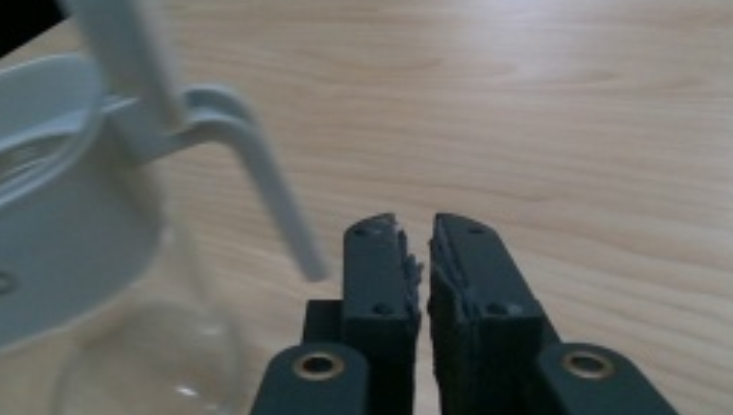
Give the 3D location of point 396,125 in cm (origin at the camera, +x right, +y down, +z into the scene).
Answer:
(1.5, -3.9, 30.5)

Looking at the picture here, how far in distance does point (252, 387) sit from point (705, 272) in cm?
15.1

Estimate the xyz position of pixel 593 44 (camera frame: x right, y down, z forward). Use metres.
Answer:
(0.116, -0.083, 0.324)

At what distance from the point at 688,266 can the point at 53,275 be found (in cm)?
18.7

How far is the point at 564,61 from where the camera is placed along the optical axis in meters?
0.317

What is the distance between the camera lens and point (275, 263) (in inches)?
9.75

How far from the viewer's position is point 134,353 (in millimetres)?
225

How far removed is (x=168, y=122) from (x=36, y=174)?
0.031m

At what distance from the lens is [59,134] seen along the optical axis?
0.178m

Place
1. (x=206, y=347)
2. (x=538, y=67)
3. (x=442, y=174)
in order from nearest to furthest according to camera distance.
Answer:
(x=206, y=347)
(x=442, y=174)
(x=538, y=67)

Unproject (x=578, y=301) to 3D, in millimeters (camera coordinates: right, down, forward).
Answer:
(69, 31, 202)

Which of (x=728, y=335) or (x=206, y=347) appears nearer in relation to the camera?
(x=728, y=335)

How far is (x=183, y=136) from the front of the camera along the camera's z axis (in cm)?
15.6

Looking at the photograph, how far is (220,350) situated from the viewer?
0.219 m

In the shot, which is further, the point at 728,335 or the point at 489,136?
the point at 489,136

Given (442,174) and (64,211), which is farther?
(442,174)

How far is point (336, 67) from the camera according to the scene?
36.6 cm

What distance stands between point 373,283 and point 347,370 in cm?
1.8

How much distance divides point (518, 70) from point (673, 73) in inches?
2.83

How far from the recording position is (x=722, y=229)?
0.212 metres

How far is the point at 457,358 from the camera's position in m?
0.079

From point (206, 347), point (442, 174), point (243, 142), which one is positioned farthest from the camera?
point (442, 174)

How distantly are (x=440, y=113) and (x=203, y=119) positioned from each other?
17.0 cm
